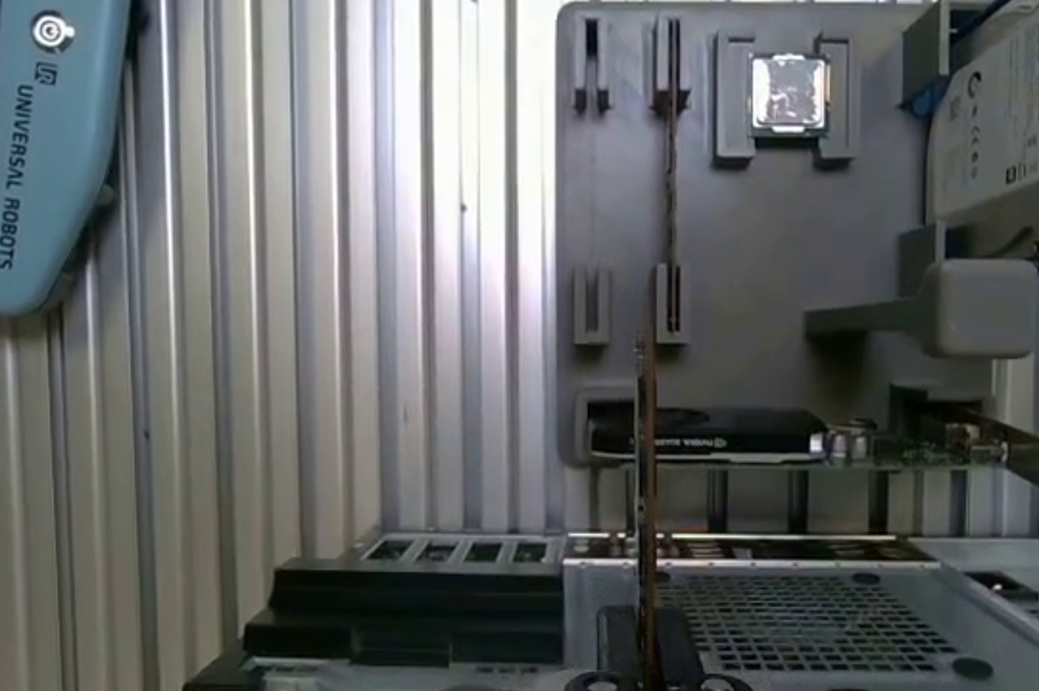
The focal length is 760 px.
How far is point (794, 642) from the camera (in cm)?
23.3
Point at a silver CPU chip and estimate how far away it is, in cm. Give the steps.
Location: (786, 81)
Endpoints: (788, 54), (788, 137)
Span in pixels = 137 - 54 = 83 px
Actual span ≈ 3.6 cm
Depth = focal length · actual span / span in pixels = 760 · 3.6 / 83 = 33.0 cm
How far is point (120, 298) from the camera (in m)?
0.356
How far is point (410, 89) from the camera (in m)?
0.352
